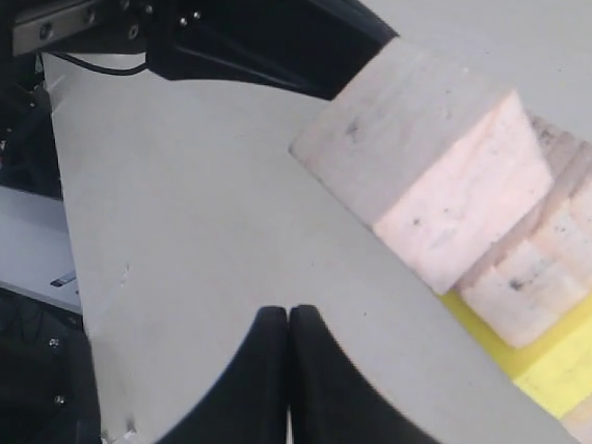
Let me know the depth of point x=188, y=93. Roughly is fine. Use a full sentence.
The camera is separated from point x=188, y=93 by 27 inches.
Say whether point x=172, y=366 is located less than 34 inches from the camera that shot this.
yes
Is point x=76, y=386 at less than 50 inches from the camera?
yes
